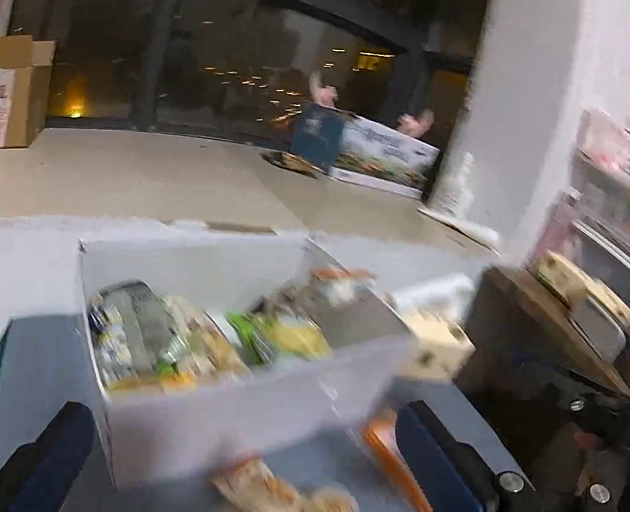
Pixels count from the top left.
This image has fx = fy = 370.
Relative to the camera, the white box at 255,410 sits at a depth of 0.243 m.
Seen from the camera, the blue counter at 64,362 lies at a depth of 0.295 m.
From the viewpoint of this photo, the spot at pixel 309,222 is 0.508 m away.
